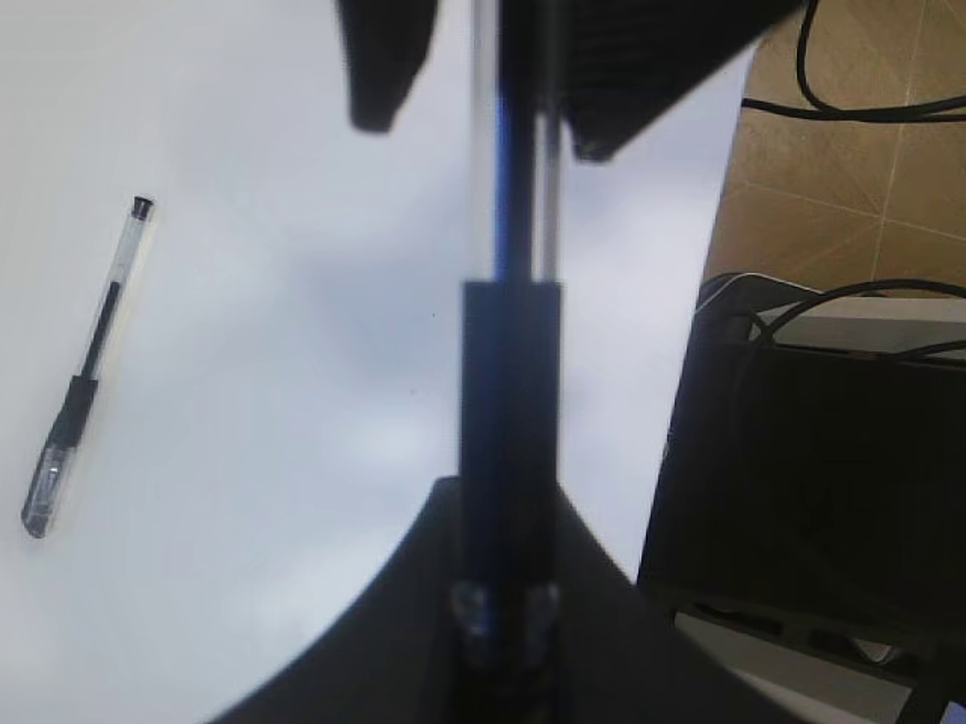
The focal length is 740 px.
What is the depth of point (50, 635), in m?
0.307
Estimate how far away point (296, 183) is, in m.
0.338
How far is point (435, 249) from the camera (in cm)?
33.3
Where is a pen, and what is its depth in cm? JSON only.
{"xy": [65, 433], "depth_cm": 31.5}
